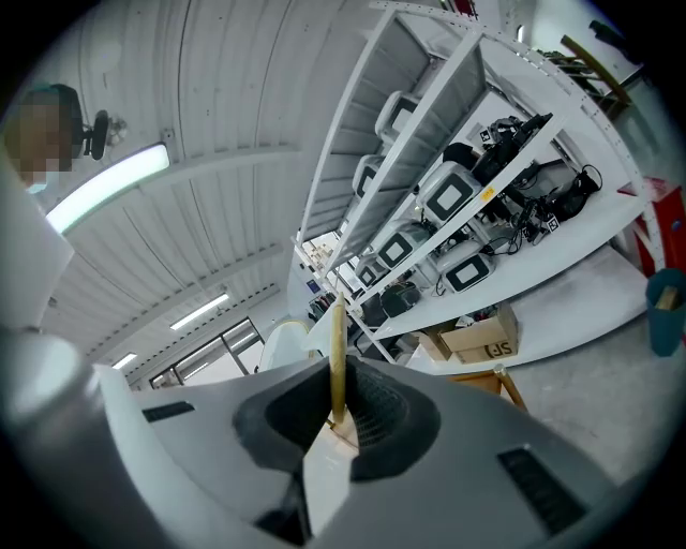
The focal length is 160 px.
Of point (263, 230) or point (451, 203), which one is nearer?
point (451, 203)

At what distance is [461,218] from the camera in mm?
559

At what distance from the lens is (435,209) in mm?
768

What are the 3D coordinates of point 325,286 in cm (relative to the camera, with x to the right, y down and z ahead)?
(-49.4, 25.2, 522.1)

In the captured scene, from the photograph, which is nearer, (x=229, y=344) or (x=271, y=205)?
(x=271, y=205)

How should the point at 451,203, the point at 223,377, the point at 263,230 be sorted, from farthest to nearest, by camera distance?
1. the point at 223,377
2. the point at 263,230
3. the point at 451,203

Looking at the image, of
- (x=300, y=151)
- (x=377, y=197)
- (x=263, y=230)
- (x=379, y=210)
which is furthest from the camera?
(x=263, y=230)

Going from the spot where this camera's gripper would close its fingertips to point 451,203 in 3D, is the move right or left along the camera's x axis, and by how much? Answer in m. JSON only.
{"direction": "right", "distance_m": 0.579}

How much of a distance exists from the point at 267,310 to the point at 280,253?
6.387 ft

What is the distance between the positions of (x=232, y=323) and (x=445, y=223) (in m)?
4.88

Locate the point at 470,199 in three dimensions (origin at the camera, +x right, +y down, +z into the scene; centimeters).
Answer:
(63.4, -38.8, 62.6)

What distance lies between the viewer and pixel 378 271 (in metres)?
1.35

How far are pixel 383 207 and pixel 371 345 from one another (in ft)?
5.31

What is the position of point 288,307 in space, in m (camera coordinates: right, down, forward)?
(-1.471, 0.802, 4.475)

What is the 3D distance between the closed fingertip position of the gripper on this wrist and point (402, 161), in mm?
988

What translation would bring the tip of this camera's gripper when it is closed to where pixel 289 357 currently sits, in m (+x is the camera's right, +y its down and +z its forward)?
(-0.082, 0.085, 0.157)

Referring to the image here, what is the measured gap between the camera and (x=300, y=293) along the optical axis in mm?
4808

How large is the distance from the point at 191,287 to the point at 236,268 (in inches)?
33.30

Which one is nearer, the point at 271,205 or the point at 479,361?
the point at 479,361

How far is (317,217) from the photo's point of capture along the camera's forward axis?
4.836ft

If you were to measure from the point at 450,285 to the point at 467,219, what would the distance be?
1.562ft

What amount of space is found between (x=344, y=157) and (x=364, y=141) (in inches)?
8.04

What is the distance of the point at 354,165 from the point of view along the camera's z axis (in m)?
1.16

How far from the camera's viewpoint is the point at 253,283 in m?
3.74

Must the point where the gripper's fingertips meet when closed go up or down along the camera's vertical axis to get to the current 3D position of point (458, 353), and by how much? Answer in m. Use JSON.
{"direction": "down", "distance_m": 0.436}

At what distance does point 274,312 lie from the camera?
14.079 ft

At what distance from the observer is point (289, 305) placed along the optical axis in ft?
14.81
